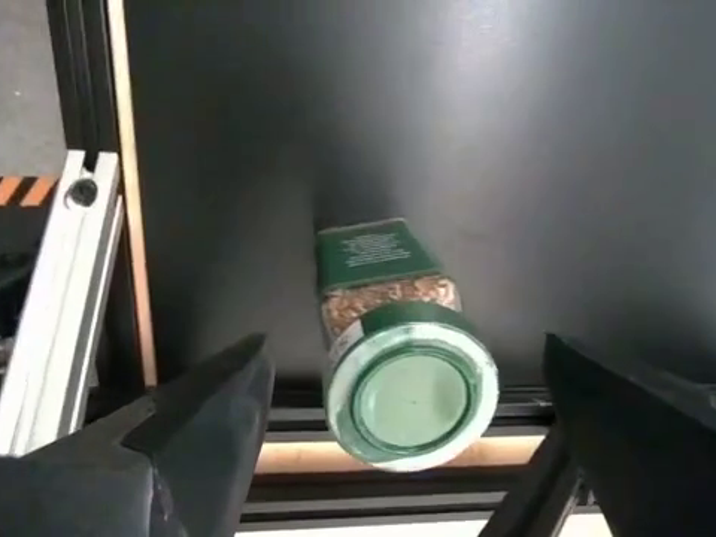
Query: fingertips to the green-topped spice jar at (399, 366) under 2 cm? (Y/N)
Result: Y
